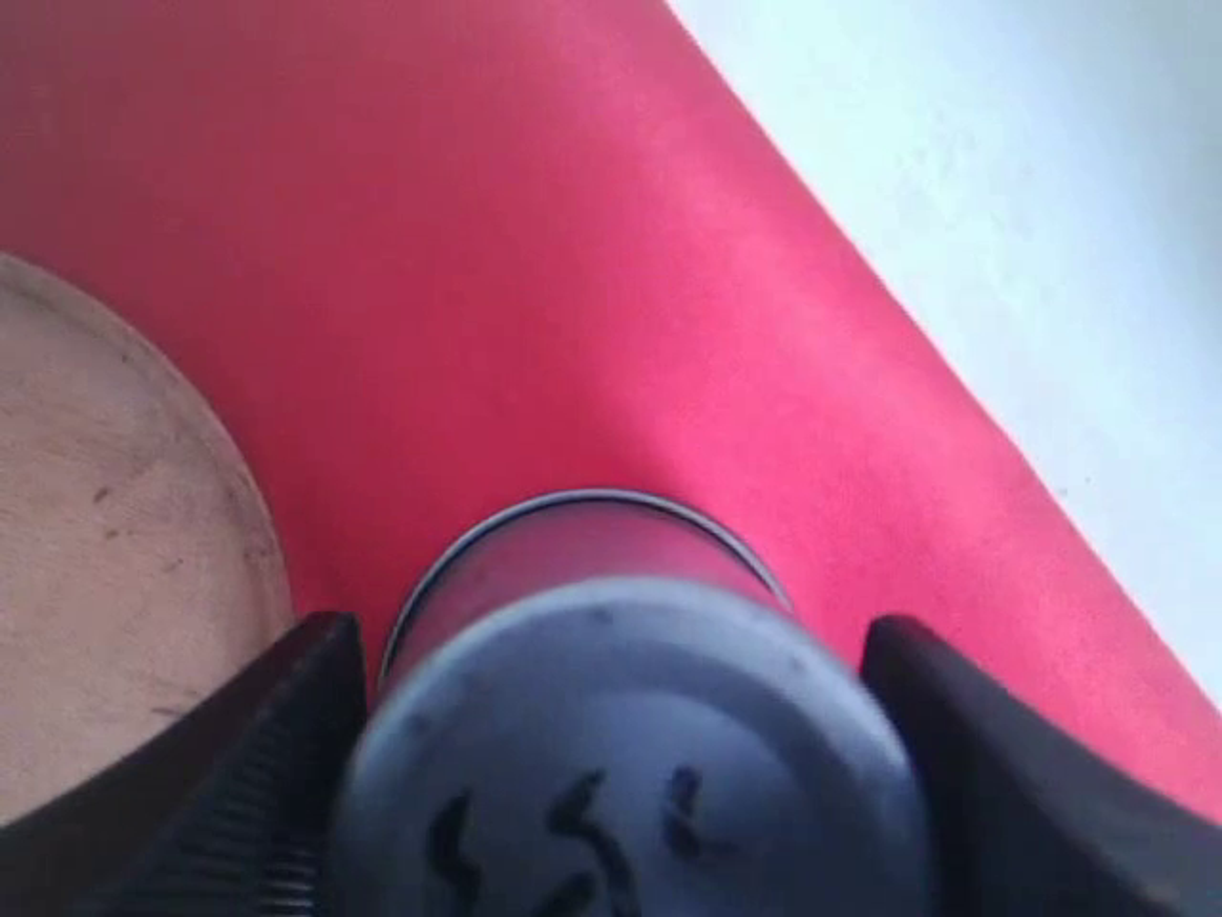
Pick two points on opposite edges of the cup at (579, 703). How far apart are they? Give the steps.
Actual span ≈ 4.9 cm
Edge pixels: (377, 703), (877, 703)
Apparent span = 877 - 377 = 500 px
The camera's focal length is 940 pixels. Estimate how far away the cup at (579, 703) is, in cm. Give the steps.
Distance from the camera = focal length · actual span / apparent span = 940 · 4.9 / 500 = 9.2 cm
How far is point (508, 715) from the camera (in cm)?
8.6
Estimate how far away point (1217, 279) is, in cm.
17.6
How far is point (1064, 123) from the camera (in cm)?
17.8
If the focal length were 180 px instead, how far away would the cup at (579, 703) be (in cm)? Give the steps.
Distance from the camera = focal length · actual span / apparent span = 180 · 4.9 / 500 = 1.8 cm
